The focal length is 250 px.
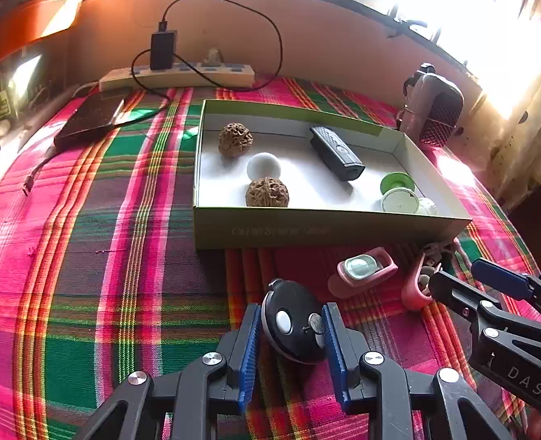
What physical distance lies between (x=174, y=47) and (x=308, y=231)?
376 mm

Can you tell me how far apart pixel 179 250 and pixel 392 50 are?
0.599 metres

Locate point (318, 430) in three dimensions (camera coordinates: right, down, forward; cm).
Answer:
(2.1, 10.0, 8.7)

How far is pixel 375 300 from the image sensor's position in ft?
0.476

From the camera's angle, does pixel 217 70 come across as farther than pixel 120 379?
Yes

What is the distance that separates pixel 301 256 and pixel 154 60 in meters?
0.381

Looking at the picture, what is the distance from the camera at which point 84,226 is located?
5.53 inches

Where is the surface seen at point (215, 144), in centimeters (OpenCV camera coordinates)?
(-5.1, -7.1, 22.3)

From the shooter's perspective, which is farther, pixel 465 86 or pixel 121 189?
pixel 465 86

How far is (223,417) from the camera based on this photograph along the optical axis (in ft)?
0.284

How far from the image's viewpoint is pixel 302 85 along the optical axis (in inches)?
17.67

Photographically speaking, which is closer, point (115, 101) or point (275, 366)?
point (275, 366)

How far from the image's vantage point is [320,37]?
1.350 feet

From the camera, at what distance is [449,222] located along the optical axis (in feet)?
0.574

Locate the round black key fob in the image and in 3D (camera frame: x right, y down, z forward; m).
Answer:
(293, 326), at (0.009, 0.046, 0.101)

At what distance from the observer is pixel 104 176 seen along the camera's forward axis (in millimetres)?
176

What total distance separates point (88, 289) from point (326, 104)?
1.360ft

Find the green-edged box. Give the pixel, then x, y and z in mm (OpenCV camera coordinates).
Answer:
(323, 227), at (32, 4, 149)

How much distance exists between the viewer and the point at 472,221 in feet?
0.818

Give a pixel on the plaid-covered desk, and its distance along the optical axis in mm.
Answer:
(87, 296), 111 mm
